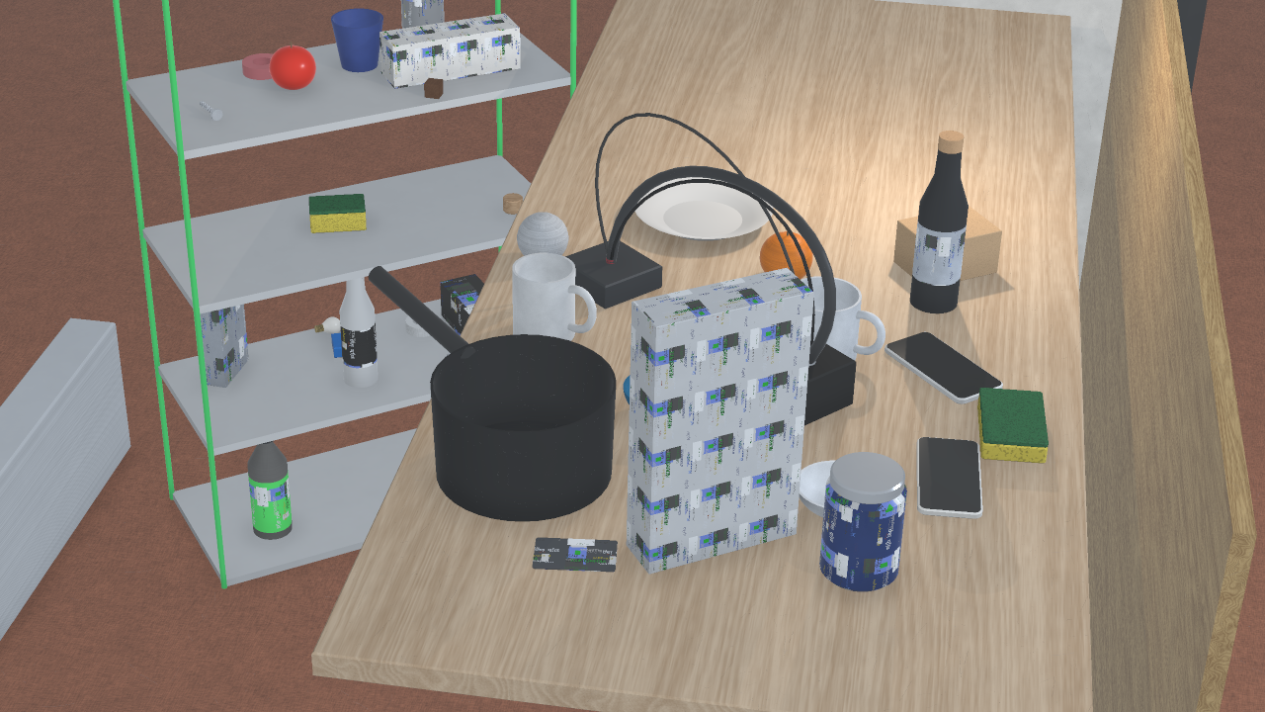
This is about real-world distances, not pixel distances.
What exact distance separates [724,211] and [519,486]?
76.4 centimetres

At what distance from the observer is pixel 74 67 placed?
5.521 m

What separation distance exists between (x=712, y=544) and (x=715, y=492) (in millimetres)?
65

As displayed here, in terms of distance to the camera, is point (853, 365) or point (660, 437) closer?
point (660, 437)

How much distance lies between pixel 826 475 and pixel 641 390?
1.028ft

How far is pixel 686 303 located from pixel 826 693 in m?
0.399

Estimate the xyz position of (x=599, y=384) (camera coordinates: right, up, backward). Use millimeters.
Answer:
(-37, -31, -2322)

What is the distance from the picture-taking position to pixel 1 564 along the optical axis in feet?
11.390

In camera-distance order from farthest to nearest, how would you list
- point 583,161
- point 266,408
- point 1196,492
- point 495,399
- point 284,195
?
point 284,195 → point 266,408 → point 583,161 → point 495,399 → point 1196,492

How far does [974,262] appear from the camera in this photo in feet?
8.866

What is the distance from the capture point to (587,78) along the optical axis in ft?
10.609

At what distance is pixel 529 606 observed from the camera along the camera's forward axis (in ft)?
6.932

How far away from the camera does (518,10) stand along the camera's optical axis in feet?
19.430

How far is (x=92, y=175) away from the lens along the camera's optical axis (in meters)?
4.985

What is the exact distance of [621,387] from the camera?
2471 mm

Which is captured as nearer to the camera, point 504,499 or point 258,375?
point 504,499

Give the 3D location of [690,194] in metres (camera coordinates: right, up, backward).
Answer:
(0.079, 0.222, -2.884)

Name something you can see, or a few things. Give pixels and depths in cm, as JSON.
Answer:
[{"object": "phone", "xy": [949, 478], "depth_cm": 230.9}, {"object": "pot", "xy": [516, 401], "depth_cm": 238.4}]
